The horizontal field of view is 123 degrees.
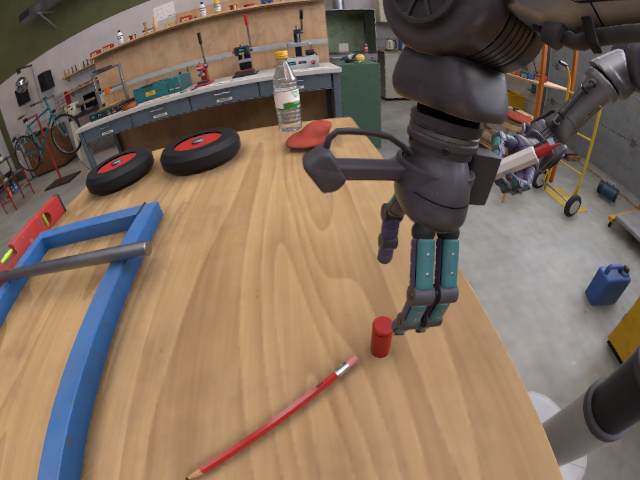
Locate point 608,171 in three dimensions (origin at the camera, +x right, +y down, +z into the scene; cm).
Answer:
(351.3, -83.4, 232.9)

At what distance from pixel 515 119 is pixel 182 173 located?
208.5 cm

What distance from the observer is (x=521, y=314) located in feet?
4.00

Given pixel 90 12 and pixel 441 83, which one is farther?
pixel 90 12

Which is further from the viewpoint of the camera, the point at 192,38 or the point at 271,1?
the point at 192,38

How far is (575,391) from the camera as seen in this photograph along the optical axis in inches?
32.96

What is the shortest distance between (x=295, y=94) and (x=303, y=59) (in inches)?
73.90

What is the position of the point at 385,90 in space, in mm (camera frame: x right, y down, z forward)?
(1131, -2581, 4603)

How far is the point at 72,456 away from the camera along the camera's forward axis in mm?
143

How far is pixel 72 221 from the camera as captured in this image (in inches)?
19.96

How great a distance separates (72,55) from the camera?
3.65 metres

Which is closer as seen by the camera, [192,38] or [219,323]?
[219,323]

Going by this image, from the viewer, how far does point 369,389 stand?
218 millimetres

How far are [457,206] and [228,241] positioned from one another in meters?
0.33

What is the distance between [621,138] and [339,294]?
4.04 metres

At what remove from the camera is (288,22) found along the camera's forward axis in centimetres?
230.4

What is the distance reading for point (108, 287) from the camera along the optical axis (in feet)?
0.96

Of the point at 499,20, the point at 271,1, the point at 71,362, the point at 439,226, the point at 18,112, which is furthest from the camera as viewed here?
the point at 18,112

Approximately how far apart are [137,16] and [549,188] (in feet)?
21.91

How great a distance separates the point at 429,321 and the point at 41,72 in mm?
7851

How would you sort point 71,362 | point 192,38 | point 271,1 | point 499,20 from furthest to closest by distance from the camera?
point 192,38, point 271,1, point 71,362, point 499,20

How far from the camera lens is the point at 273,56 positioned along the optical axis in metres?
2.50

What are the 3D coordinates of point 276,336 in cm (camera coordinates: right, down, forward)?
(-4.1, 9.1, 26.8)
